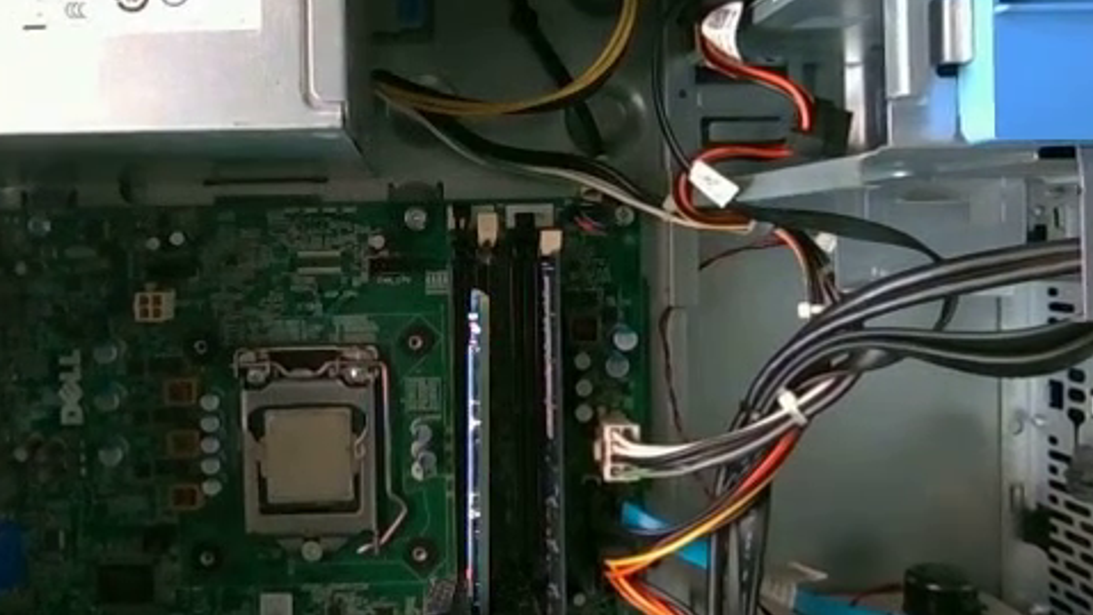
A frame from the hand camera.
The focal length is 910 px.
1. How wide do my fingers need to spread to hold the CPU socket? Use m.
Maybe 0.046 m.
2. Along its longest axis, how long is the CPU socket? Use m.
around 0.066 m
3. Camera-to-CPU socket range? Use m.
It's 0.314 m away.
